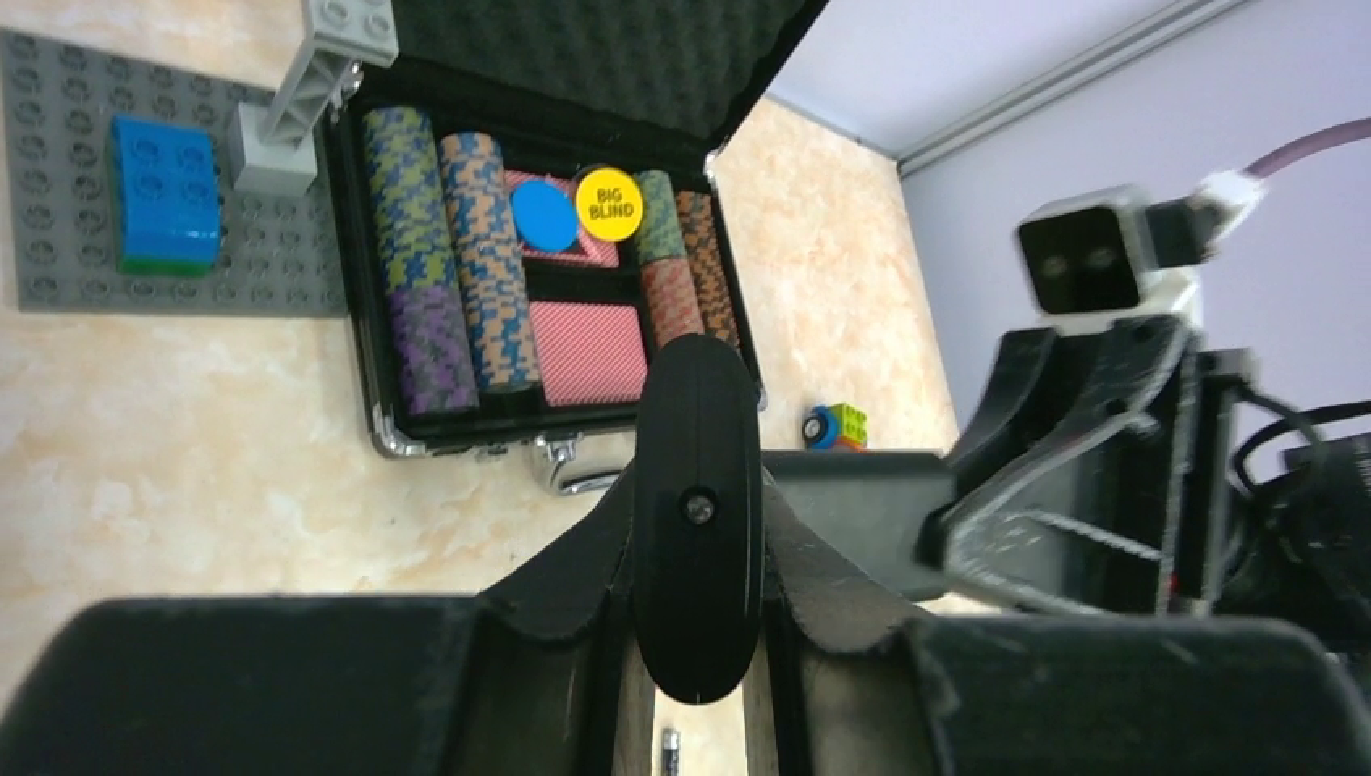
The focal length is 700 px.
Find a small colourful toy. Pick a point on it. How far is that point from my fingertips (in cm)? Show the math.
Where the fingertips would meet: at (696, 479), depth ≈ 14.9 cm
Small colourful toy: at (835, 424), depth ≈ 62.2 cm
Ahead = object depth - fingertip depth = 62.2 - 14.9 = 47.3 cm
Right of the fingertips ≈ 12.3 cm
Down from the fingertips ≈ 1.3 cm
Straight-line distance = √(ahead² + right² + down²) = √(47.3² + 12.3² + 1.3²) = 48.9 cm
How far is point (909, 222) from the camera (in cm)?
98.4
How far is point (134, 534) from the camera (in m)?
0.296
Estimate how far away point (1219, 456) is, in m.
0.213
